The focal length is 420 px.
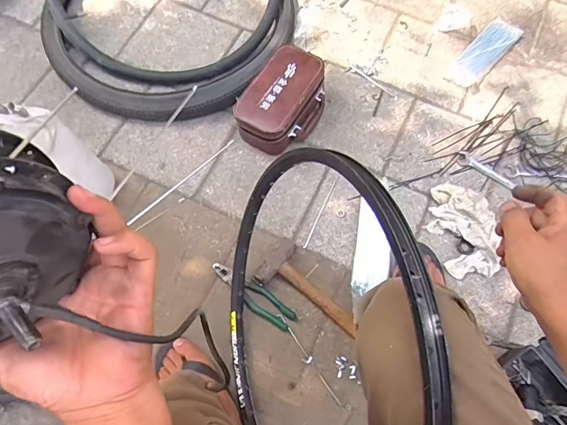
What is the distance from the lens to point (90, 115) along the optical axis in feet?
3.384

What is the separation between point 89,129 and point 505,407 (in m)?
0.991

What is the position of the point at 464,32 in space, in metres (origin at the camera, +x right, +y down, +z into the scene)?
(0.463, -0.459, 1.062)

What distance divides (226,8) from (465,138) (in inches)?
27.75

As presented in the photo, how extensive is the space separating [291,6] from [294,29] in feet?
0.216

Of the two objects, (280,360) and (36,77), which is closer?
(280,360)

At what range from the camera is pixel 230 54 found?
1.093 metres

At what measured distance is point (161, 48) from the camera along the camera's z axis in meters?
1.096

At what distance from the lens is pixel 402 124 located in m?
1.007

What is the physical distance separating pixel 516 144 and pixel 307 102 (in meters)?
0.506

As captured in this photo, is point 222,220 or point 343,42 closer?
point 222,220

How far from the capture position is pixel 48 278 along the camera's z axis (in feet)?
0.975

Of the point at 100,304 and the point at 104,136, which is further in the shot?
the point at 104,136

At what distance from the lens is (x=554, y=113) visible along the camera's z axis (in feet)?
3.178

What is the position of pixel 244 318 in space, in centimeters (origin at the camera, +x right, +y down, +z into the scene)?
(-8.0, 21.8, 87.0)

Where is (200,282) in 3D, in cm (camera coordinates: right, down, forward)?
(-17.6, 14.8, 90.0)

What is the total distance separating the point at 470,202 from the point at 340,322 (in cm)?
38.8

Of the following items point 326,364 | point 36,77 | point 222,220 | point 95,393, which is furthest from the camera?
point 36,77

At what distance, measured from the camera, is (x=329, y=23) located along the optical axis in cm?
111.8

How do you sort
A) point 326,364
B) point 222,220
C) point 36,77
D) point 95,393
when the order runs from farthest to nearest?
point 36,77, point 222,220, point 326,364, point 95,393

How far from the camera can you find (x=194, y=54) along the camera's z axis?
3.576 ft

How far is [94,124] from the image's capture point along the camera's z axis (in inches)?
40.41

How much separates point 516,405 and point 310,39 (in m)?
0.963
